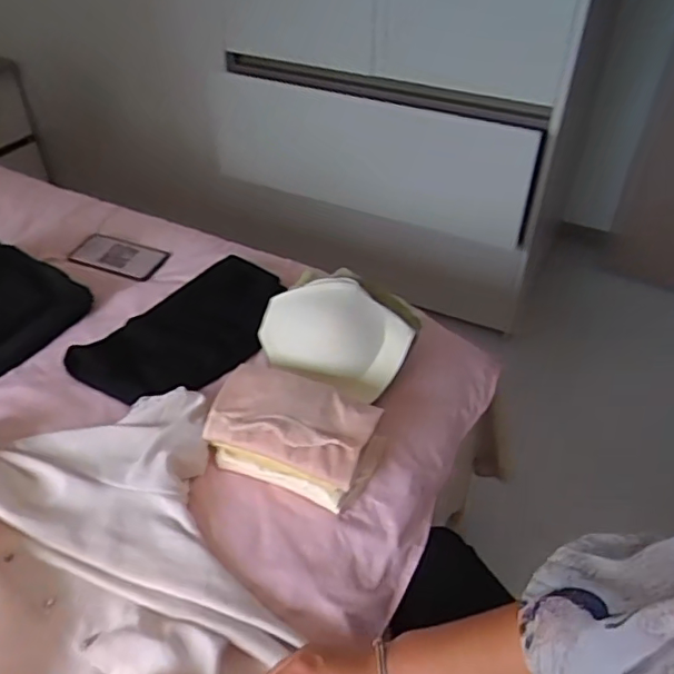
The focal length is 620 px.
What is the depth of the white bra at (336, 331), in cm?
82.2
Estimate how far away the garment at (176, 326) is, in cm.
87.8
